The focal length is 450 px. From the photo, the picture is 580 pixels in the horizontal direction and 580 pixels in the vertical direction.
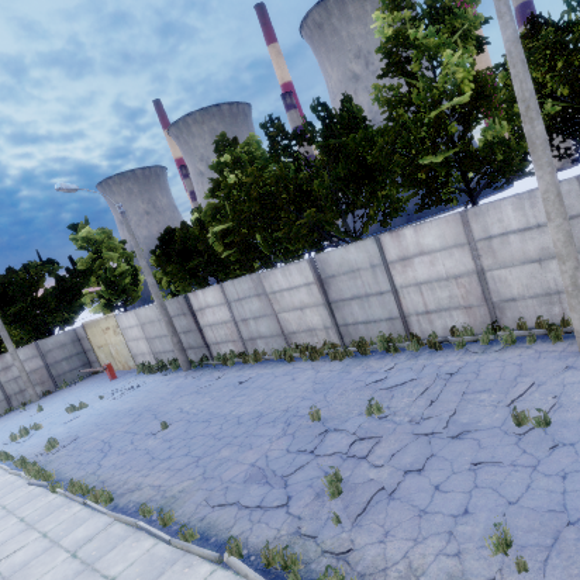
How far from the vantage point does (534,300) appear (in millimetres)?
11624

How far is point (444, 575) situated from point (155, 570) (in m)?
5.08

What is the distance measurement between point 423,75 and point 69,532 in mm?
15655

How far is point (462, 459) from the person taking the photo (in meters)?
7.50

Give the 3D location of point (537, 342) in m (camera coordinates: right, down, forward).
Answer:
(6.39, 1.37, 10.98)

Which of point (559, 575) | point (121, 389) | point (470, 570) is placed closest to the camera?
point (559, 575)

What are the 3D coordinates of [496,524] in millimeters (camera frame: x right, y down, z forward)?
(2592, 2939, 5320)

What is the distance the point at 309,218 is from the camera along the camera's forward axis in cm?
1722

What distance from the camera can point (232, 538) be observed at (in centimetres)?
732

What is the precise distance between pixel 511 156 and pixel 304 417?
10.7m

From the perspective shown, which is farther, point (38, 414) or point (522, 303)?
point (38, 414)

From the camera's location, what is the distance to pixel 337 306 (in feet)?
54.6

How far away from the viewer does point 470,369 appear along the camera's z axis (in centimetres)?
1094

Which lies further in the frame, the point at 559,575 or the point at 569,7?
the point at 569,7

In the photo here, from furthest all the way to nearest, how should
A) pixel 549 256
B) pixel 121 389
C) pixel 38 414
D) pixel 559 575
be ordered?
1. pixel 38 414
2. pixel 121 389
3. pixel 549 256
4. pixel 559 575

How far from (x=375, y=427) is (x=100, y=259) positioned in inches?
1277

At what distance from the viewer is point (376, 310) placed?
50.7 feet

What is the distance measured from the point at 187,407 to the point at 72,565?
26.3 ft

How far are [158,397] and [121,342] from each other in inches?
458

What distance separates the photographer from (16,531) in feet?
39.0

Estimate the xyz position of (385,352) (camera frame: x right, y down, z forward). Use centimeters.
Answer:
(324, 212, 1480)

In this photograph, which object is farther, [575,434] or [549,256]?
[549,256]

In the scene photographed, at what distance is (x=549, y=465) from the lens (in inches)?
256
